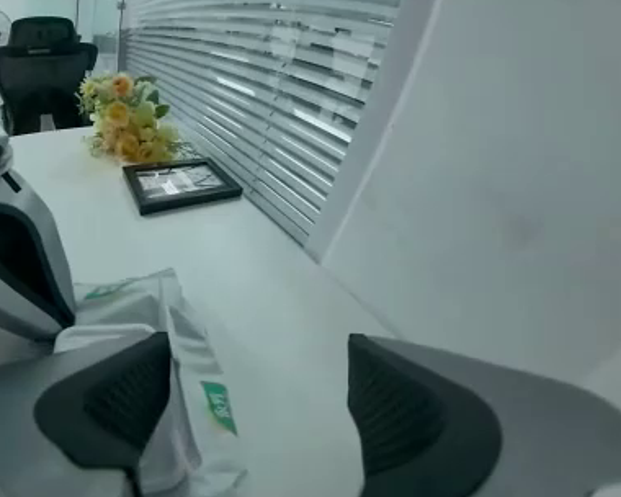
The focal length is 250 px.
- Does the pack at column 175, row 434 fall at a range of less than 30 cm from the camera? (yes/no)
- Yes.
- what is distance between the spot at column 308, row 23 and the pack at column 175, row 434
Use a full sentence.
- The actual distance between the spot at column 308, row 23 and the pack at column 175, row 434 is close to 42.2 cm.
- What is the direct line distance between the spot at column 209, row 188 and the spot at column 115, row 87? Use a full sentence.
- The vector from the spot at column 209, row 188 to the spot at column 115, row 87 has a length of 24.3 cm.
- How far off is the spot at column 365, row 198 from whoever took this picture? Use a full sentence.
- The camera sees the spot at column 365, row 198 at a depth of 26.3 cm.
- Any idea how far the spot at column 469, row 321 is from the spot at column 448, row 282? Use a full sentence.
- A straight line from the spot at column 469, row 321 to the spot at column 448, row 282 would be 4.8 cm long.
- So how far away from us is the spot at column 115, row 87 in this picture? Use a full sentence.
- Along the camera's viewing axis, the spot at column 115, row 87 is 26.7 cm out.
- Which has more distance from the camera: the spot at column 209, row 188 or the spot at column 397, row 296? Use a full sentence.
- In this photo, of the spot at column 397, row 296 and the spot at column 209, row 188, the more distant one is the spot at column 209, row 188.
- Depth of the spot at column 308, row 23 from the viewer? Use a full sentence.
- The camera sees the spot at column 308, row 23 at a depth of 24.4 cm.
